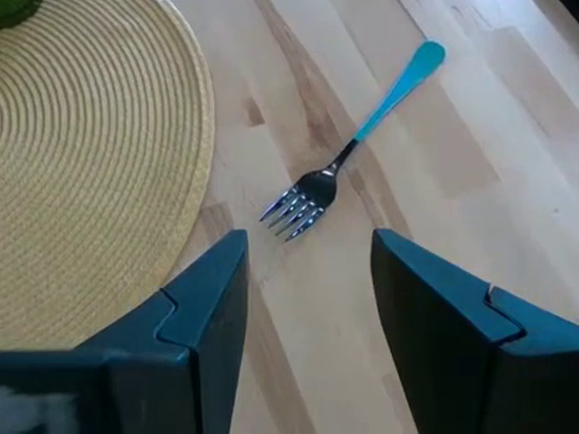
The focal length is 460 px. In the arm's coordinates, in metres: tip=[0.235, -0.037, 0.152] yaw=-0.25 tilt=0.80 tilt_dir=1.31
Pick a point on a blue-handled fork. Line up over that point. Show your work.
Blue-handled fork: pixel (318, 187)
Going straight down, the gripper lands at: (291, 336)
Offset right in the image ≈ 0.018 m
Offset up in the image ≈ 0.089 m
Image right, in the arm's axes = (cos(yaw), sin(yaw)) = (cos(-0.25), sin(-0.25)) = (0.969, -0.247)
Image up, in the arm's axes = (-sin(yaw), cos(yaw)) = (0.247, 0.969)
Move = offset right × image right + offset up × image up = 0.018 × (0.969, -0.247) + 0.089 × (0.247, 0.969) = (0.039, 0.082) m
New position = tip + move = (0.235, -0.037) + (0.039, 0.082) = (0.274, 0.045) m
Length of the move = √(0.039² + 0.082²) = 0.091 m
Already lined up (within 0.02 m)? 0.091 ≥ 0.02, so no
